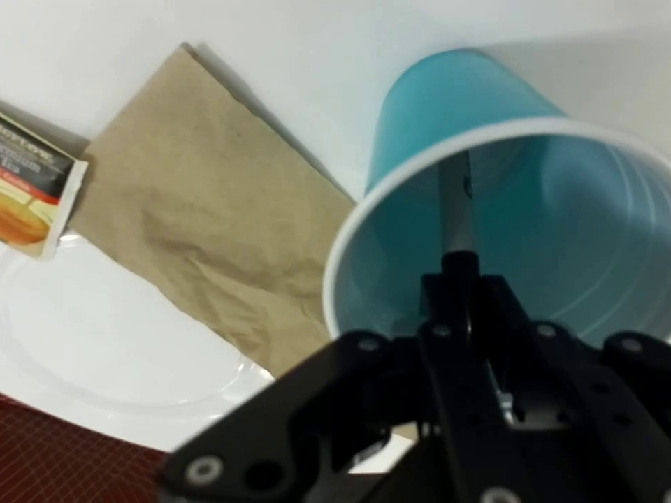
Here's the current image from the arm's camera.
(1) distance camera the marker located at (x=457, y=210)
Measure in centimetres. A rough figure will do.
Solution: roughly 17 centimetres
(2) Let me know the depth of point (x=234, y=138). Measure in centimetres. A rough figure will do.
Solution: roughly 23 centimetres
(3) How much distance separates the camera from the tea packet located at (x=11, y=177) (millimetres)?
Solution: roughly 235 millimetres
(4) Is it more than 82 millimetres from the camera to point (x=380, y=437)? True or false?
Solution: true
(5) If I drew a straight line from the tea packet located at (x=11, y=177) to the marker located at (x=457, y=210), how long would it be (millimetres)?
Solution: roughly 194 millimetres
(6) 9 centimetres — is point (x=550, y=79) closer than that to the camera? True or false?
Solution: false
